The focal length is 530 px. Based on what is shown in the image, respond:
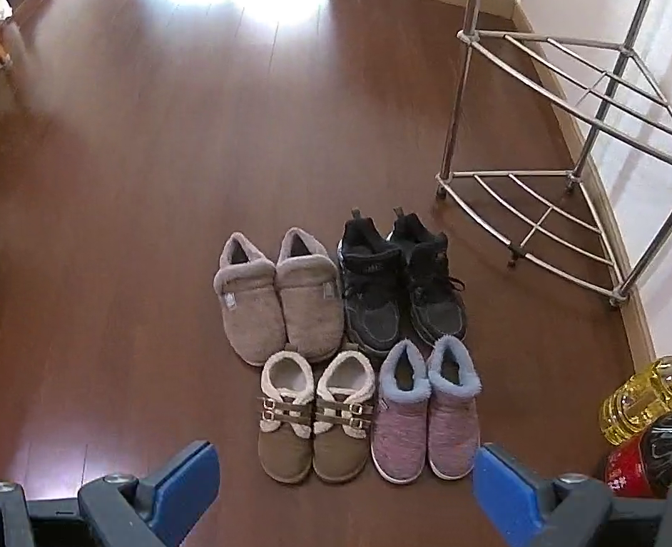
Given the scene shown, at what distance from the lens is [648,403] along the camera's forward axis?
2.475ft

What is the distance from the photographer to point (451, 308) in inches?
38.62

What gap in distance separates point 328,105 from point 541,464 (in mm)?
1014

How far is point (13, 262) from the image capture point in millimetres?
1100

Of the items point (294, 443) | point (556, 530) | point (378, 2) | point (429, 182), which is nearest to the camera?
point (556, 530)

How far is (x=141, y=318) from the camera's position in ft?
3.314

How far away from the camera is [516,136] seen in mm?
1353

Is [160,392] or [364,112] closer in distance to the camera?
[160,392]

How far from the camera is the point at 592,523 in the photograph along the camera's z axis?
7.5cm

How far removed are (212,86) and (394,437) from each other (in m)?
1.087

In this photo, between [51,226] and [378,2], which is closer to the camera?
[51,226]

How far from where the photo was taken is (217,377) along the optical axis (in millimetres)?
944

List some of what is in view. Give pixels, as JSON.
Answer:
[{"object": "metal corner rack", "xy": [589, 98]}]

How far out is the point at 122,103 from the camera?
139.6 centimetres

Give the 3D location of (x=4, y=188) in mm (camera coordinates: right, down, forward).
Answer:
(-906, -257, 1237)

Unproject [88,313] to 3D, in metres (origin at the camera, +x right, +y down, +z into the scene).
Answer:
(-0.517, 0.071, 1.019)

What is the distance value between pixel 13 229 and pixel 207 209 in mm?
523

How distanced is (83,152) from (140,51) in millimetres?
474
